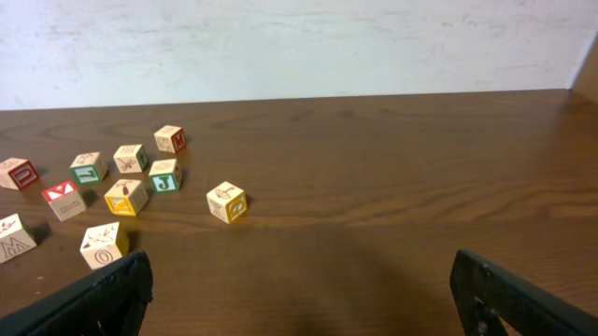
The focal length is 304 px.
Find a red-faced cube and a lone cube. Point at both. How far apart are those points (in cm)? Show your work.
Red-faced cube: pixel (62, 199), depth ≈ 33.9 cm
Lone cube: pixel (227, 202), depth ≈ 32.2 cm
Gap in the image plane ≈ 19.1 cm
Depth gap = 33.9 - 32.2 = 1.7 cm
Distance = sqrt(gap in the image plane^2 + depth gap^2) = sqrt(19.1^2 + 1.7^2) = 19.2 cm
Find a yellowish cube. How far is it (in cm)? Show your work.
Pixel: (125, 196)
Edges: (126, 179), (126, 216)
Span in pixels = 216 - 179 = 37 px
Physical span ≈ 4.2 cm
Depth = focal length * physical span / span in pixels = 304 * 4.2 / 37 = 34.5 cm
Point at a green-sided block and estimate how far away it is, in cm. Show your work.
Pixel: (87, 167)
Edges: (86, 153), (91, 183)
Span in pixels = sqrt((91 - 86)^2 + (183 - 153)^2) = 30 px
Physical span ≈ 4.2 cm
Depth = focal length * physical span / span in pixels = 304 * 4.2 / 30 = 42.6 cm
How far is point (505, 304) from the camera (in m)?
0.07
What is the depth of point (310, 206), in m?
0.36
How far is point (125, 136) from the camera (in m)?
0.50
